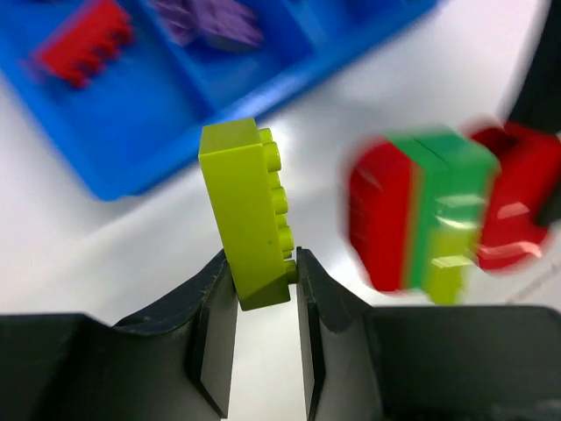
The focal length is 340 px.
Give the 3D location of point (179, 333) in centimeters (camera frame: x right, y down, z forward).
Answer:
(-1.9, 2.2, 6.1)

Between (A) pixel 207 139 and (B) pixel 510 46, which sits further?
(B) pixel 510 46

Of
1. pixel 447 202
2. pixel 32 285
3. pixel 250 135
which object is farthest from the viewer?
pixel 32 285

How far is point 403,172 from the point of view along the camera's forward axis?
12.2 centimetres

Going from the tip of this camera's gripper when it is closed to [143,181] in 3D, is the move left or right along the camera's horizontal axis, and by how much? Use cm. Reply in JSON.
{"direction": "left", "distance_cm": 7.4}

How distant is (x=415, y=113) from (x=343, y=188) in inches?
4.09

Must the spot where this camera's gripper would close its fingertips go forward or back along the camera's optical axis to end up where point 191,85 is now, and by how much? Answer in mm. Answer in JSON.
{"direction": "forward", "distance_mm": 93}

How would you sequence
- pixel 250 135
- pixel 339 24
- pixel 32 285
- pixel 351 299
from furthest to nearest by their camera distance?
pixel 339 24, pixel 32 285, pixel 250 135, pixel 351 299

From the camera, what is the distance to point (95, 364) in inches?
1.57

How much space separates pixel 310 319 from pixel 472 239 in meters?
0.098

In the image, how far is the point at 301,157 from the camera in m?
0.302

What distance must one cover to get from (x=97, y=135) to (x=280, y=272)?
0.214m

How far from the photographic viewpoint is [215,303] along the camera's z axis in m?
0.089

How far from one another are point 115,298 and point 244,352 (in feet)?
0.377

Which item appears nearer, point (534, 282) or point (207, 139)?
point (207, 139)

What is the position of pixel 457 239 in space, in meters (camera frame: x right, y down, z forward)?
(0.071, 0.012, 0.141)

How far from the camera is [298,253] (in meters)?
0.134

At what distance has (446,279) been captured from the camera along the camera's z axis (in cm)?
15.1

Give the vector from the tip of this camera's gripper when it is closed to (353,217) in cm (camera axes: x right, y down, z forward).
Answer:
(3.6, -1.6, -0.5)

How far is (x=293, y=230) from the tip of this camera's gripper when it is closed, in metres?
0.154

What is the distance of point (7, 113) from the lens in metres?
0.251

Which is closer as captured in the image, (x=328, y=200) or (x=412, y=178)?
(x=412, y=178)

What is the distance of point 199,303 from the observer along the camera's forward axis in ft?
0.276

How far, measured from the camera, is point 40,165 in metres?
0.257

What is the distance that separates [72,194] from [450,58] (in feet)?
1.186

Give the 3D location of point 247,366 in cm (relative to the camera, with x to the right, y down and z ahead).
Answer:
(-3.1, 13.4, 29.6)

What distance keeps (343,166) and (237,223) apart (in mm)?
217
